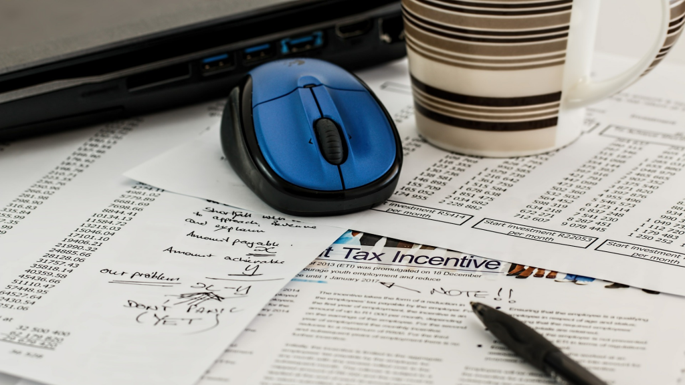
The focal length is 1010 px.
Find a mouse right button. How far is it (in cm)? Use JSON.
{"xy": [362, 136], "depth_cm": 35.3}
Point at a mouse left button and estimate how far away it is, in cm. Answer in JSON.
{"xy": [294, 142], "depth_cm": 34.6}
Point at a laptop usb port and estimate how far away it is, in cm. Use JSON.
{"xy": [302, 43], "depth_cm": 43.0}
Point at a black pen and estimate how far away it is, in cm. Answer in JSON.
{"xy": [534, 347], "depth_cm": 28.5}
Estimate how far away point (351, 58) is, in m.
0.44
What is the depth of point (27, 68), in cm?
38.6
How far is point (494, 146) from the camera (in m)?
0.38
